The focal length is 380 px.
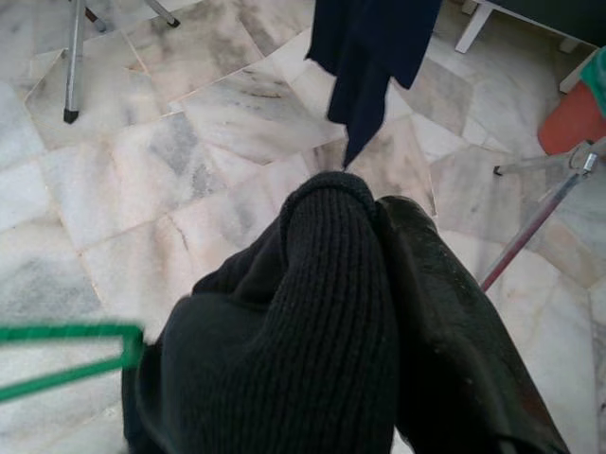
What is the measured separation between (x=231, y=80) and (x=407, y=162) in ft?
1.786

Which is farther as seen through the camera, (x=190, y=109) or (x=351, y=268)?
(x=190, y=109)

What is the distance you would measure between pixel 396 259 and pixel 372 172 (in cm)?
97.7

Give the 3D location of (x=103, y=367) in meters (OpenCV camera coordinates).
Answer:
(-0.084, 0.061, 0.160)

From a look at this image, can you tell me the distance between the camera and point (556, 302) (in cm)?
95.8

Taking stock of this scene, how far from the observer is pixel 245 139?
39.33 inches

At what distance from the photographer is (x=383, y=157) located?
3.460 feet

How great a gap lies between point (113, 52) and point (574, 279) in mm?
1376

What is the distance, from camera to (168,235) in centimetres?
85.4

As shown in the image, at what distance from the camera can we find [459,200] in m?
1.035

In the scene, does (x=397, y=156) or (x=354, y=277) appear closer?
(x=354, y=277)

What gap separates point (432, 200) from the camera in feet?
3.345

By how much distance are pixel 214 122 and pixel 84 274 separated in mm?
482

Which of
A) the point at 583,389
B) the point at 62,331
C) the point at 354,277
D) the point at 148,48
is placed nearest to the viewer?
the point at 354,277

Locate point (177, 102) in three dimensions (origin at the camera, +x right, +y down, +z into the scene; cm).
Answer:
(-33.7, -31.8, 101.3)

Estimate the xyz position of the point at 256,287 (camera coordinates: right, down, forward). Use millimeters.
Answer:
(-11, 15, 90)

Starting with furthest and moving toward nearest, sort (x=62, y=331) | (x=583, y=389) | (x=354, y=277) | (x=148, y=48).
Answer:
(x=148, y=48) > (x=583, y=389) > (x=62, y=331) > (x=354, y=277)

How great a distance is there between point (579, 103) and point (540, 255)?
43.2 cm

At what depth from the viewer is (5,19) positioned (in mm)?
1028

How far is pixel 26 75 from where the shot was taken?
37.94 inches

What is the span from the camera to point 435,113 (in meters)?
1.166

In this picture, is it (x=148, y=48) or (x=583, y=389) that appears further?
(x=148, y=48)

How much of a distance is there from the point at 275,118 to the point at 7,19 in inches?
30.13
